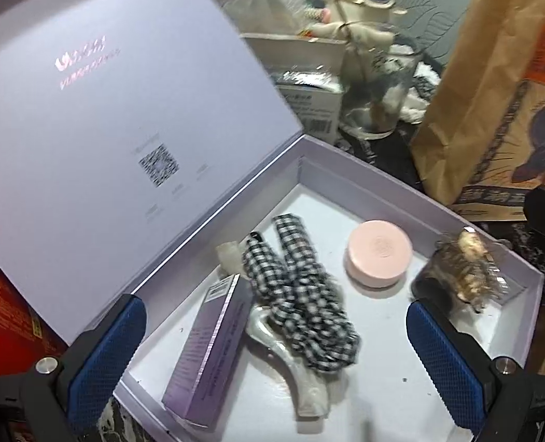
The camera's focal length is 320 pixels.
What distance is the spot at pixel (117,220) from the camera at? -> approximately 16.3 cm
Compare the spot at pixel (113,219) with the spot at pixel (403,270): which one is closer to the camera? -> the spot at pixel (113,219)
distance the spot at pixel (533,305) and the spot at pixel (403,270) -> approximately 10.5 cm
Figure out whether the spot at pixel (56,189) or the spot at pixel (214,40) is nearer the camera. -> the spot at pixel (56,189)
